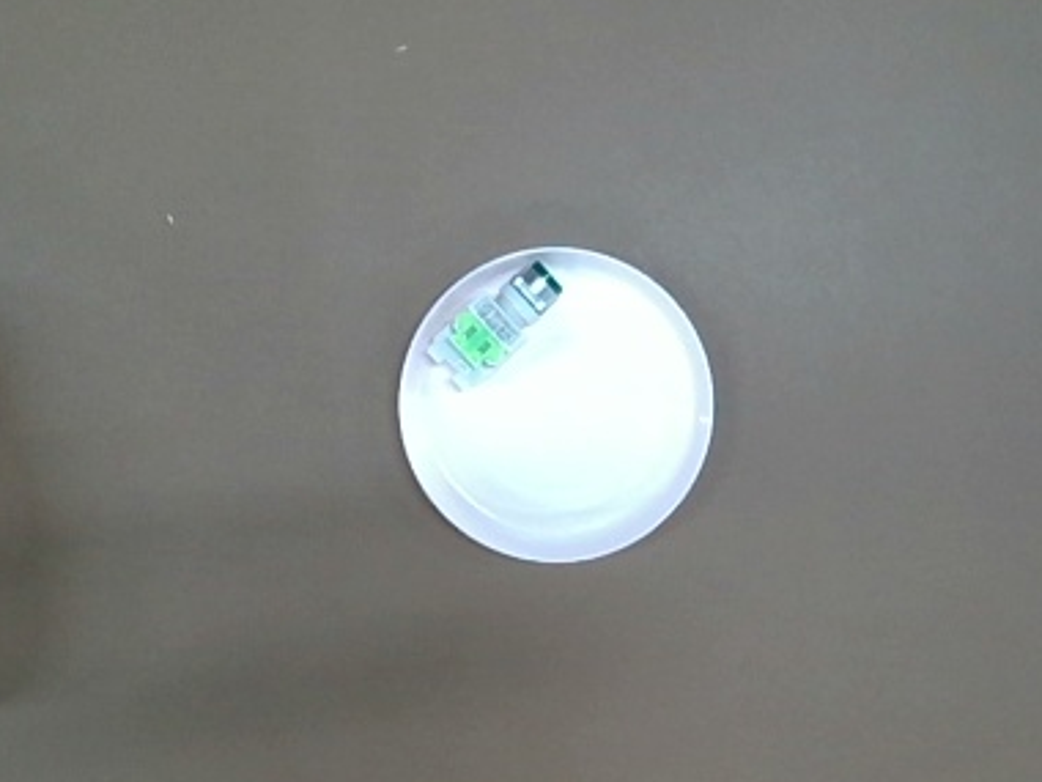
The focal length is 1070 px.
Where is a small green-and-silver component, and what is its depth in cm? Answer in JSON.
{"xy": [486, 330], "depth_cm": 60.5}
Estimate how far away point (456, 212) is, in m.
0.623
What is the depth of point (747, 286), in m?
0.634
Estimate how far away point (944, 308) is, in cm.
63.8
